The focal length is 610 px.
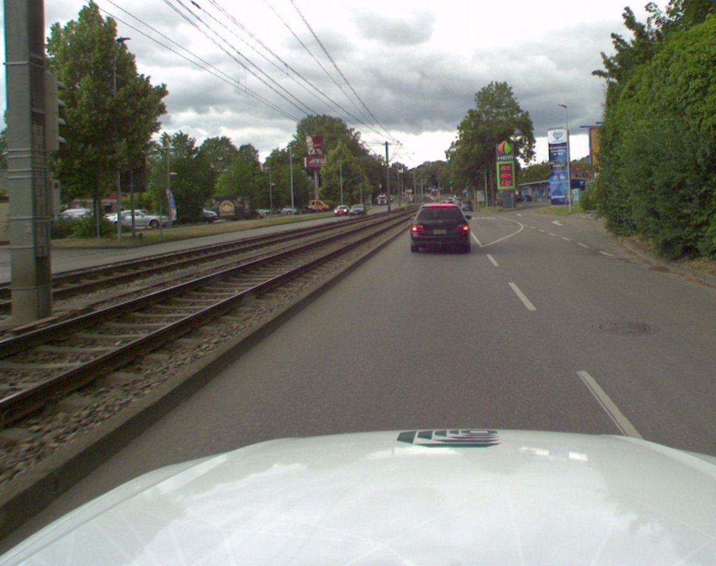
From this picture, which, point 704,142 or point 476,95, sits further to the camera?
point 476,95

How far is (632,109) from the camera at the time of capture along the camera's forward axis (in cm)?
1546

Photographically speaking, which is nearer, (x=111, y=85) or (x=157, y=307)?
(x=157, y=307)

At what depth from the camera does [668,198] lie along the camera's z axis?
39.4 ft

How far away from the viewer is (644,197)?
41.9ft

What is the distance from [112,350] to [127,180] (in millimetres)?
29601

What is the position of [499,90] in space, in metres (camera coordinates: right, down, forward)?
(17.68, -23.37, 71.94)

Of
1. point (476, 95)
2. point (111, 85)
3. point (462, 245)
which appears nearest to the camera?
point (462, 245)

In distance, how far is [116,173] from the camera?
106ft

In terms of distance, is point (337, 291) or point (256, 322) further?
point (337, 291)

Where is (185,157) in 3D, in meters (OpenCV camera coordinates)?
(-14.61, -10.92, 54.61)

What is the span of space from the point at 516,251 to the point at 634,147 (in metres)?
5.76

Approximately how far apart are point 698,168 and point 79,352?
35.2 feet

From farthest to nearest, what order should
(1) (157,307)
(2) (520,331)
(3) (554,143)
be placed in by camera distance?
(3) (554,143), (1) (157,307), (2) (520,331)

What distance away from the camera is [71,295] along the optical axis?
37.9ft

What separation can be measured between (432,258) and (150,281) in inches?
276

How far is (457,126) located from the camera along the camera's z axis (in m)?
73.6

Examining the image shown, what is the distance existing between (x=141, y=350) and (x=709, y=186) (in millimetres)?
10211

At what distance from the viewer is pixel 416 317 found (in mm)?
8184

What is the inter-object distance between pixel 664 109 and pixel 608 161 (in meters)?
7.86

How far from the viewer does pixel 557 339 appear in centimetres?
650

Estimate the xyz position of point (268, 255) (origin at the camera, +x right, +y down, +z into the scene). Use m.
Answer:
(-2.46, -0.85, 18.30)

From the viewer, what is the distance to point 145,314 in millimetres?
9233
